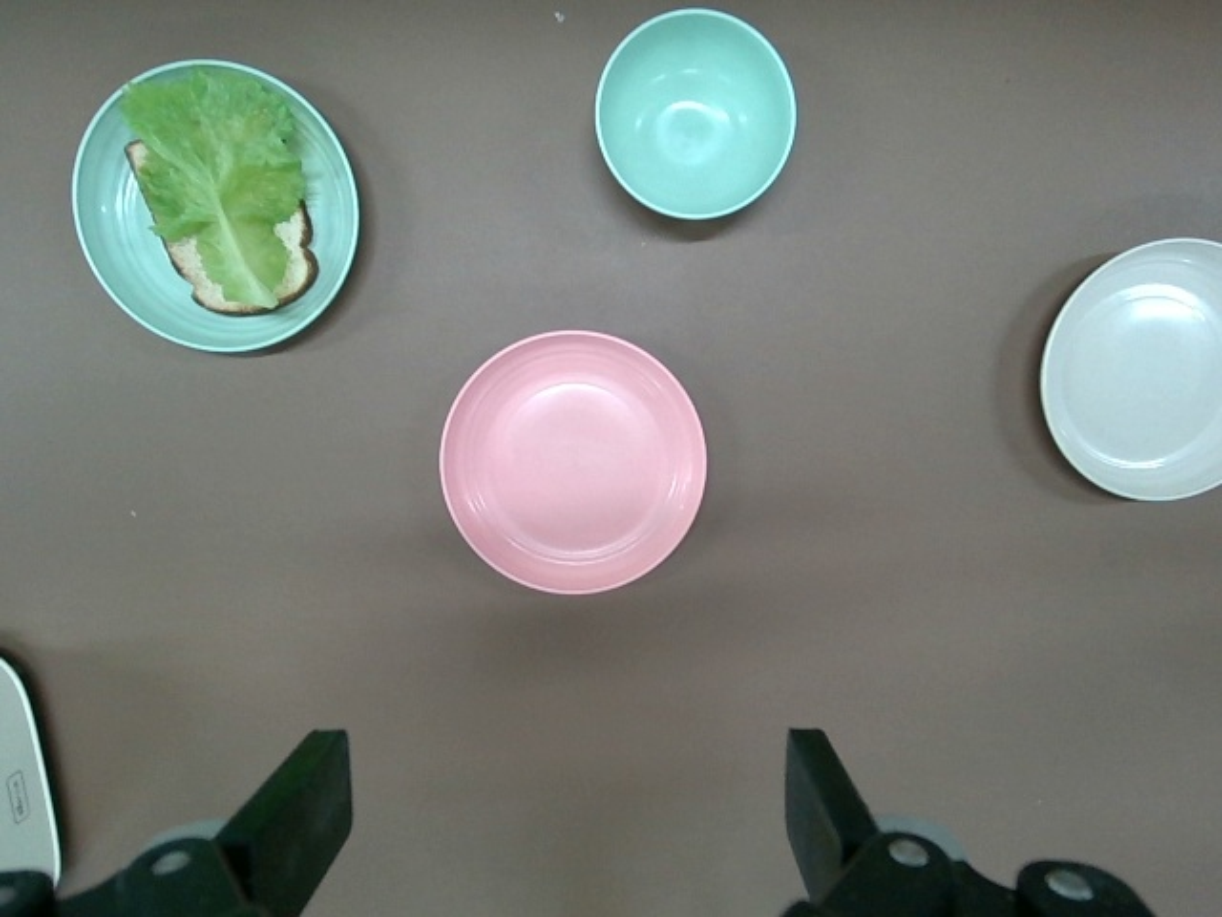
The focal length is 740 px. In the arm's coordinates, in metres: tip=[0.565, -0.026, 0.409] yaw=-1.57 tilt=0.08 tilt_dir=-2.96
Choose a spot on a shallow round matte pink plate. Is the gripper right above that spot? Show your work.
Shallow round matte pink plate: pixel (575, 438)
Going straight down, the gripper lands at: (596, 460)
Gap right in the image ≈ -0.015 m
Gap up in the image ≈ 0.017 m
Image right, in the arm's axes = (cos(yaw), sin(yaw)) = (cos(-1.57), sin(-1.57)) = (0.001, -1.000)
Image up, in the arm's axes = (-sin(yaw), cos(yaw)) = (1.000, 0.001)
Move = gap right * image right + gap up * image up = -0.015 * (0.001, -1.000) + 0.017 * (1.000, 0.001) = (0.017, 0.015) m
Target = tip + move = (0.565, -0.026) + (0.017, 0.015) = (0.582, -0.011) m
Distance to move = sqrt(0.017^2 + 0.015^2) = 0.023 m
Lined up (within 0.02 m)? 0.023 >= 0.02, so no
